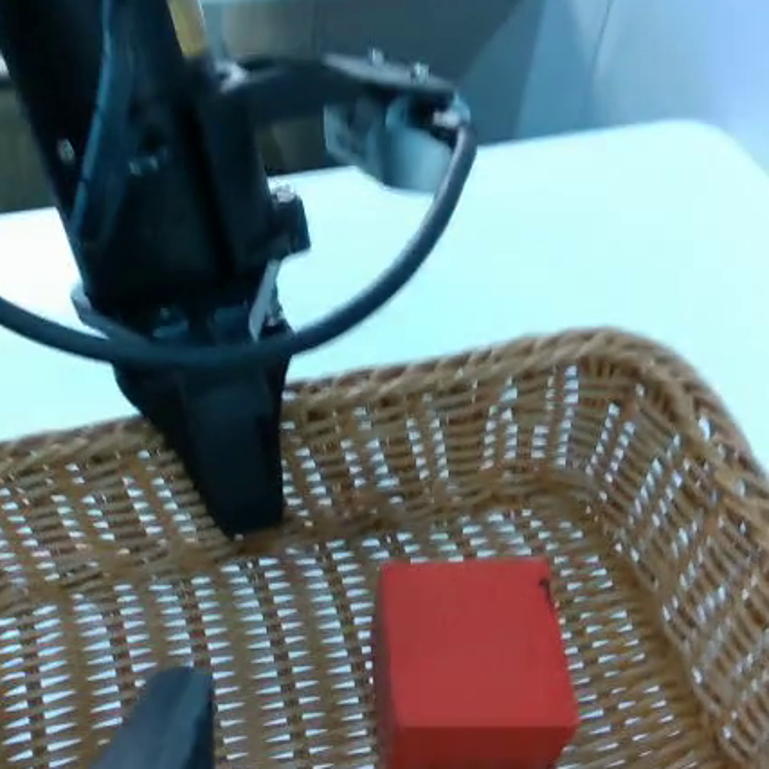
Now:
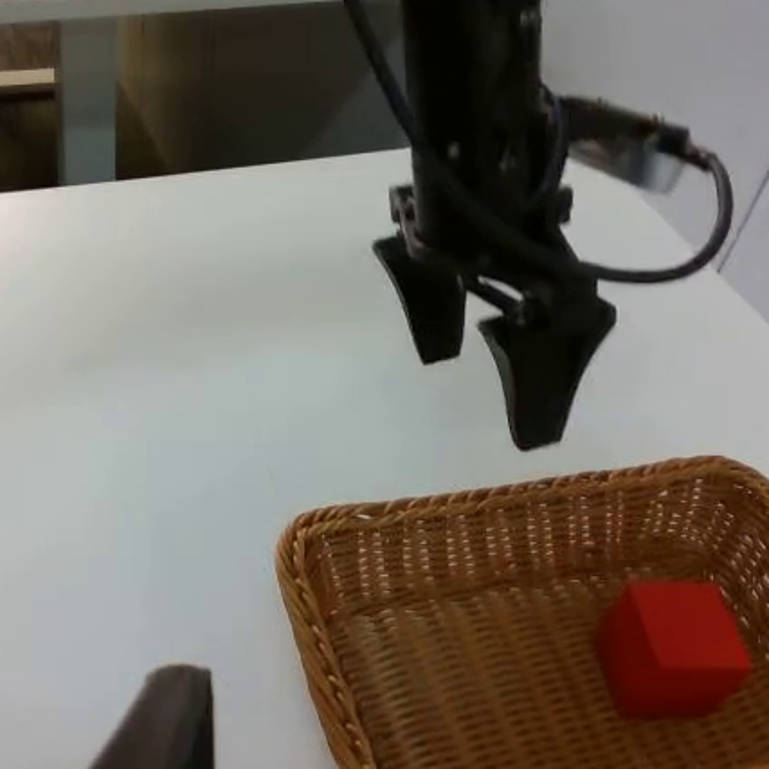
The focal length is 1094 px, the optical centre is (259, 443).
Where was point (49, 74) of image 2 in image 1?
hidden
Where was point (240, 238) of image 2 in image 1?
[339, 247]
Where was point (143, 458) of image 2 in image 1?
hidden
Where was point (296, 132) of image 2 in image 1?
hidden
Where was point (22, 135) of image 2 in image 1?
hidden
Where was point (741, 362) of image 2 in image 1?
out of view
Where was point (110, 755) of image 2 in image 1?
on the gripper
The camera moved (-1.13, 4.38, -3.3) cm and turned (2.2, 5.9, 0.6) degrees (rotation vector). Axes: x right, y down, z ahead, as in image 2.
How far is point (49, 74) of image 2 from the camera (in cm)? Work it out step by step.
Same point in image 1: hidden, so can't triangulate
Depth ≈ 239.6 cm
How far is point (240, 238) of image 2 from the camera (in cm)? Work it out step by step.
Same point in image 1: (339, 247)
Lens distortion: small
Corrected for the turn = (339, 247) rotated by (-2.2, -5.9, -0.6) degrees = (224, 290)
Disparity in y = 290 - 238 = 52 px
Pixels from centre = 290 - 443 = -153 px
Depth = (focal length · move down - pixels from centre · move ahead) / disparity = (1094 · 4.38 - (-153) · (-3.3)) / 52 = (4791.72 - 504.9) / 52 = 4286.82 / 52 = 82.4 cm
